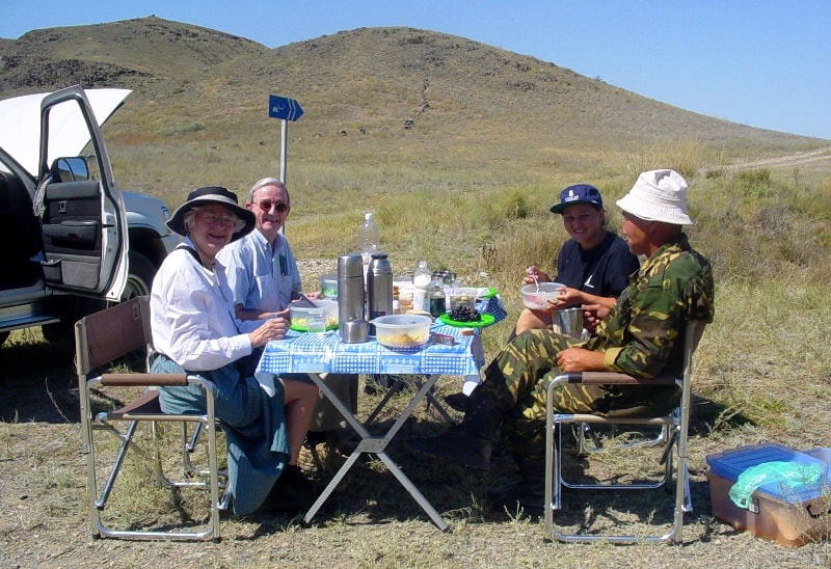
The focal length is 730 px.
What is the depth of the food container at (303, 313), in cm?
313.9
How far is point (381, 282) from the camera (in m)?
3.05
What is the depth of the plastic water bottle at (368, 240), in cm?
405.1
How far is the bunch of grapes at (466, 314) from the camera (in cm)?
314.8
